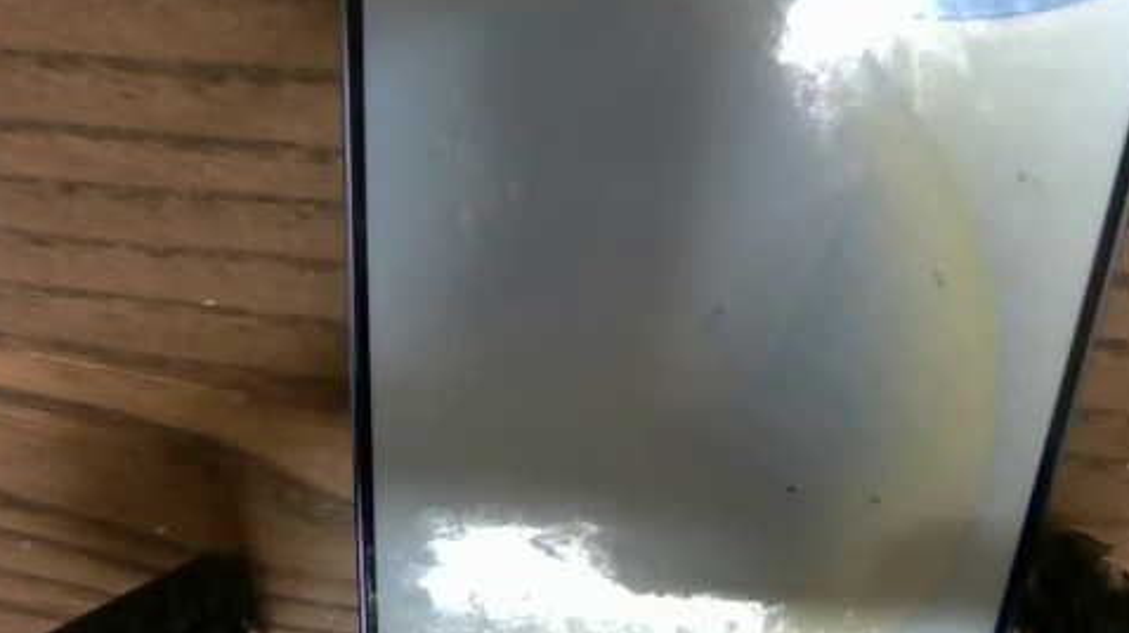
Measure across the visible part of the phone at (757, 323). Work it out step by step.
True size ≈ 7.8 cm
Edges: (353, 323), (1097, 323)
Size in the image = 1097 - 353 = 744 px
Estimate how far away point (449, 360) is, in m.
0.082
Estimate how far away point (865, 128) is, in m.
0.072
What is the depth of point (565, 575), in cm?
8.8
